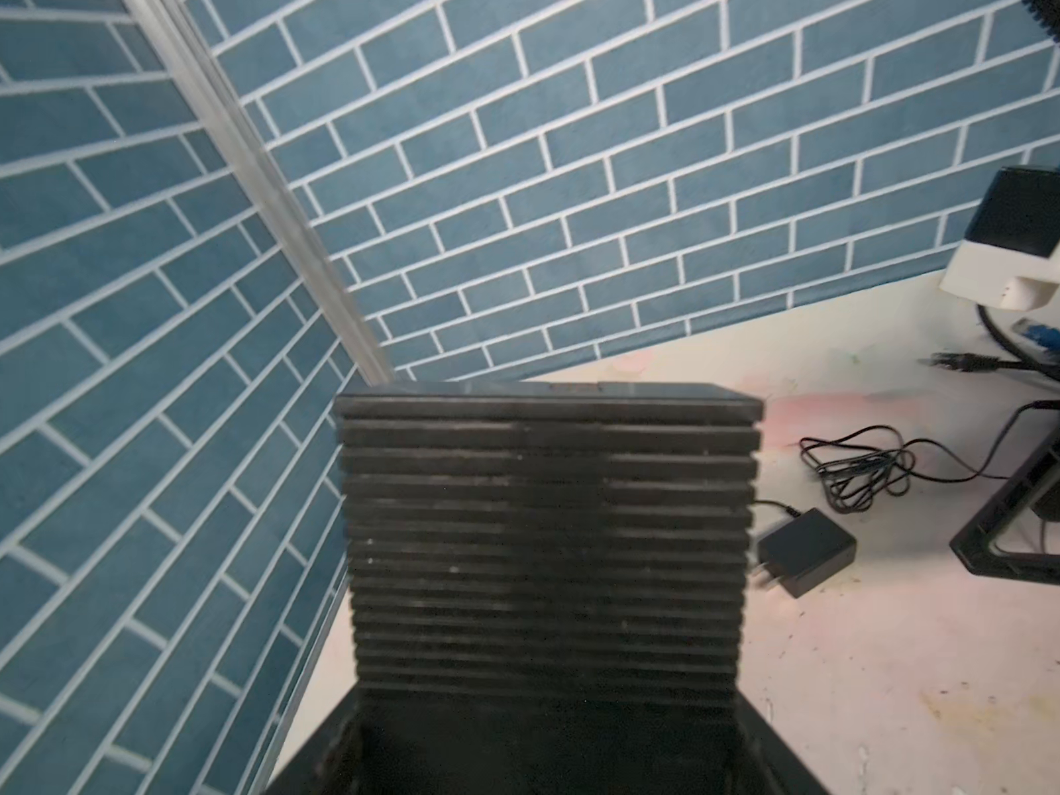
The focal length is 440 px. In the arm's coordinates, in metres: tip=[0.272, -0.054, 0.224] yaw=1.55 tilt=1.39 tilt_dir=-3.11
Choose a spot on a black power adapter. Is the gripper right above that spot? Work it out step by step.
Black power adapter: pixel (808, 550)
Spot straight below the gripper: (533, 693)
Error right in the picture ≈ 0.137 m
Error up in the picture ≈ 0.147 m
Picture right, in the arm's axes = (cos(yaw), sin(yaw)) = (cos(1.55), sin(1.55)) = (0.021, 1.000)
Picture up, in the arm's axes = (-sin(yaw), cos(yaw)) = (-1.000, 0.021)
Move = error right * picture right + error up * picture up = 0.137 * (0.021, 1.000) + 0.147 * (-1.000, 0.021) = (-0.144, 0.140) m
Target = tip + move = (0.272, -0.054) + (-0.144, 0.140) = (0.128, 0.086) m
Length of the move = sqrt((-0.144)^2 + 0.140^2) = 0.201 m
Lined up (within 0.02 m)? 0.201 >= 0.02, so no
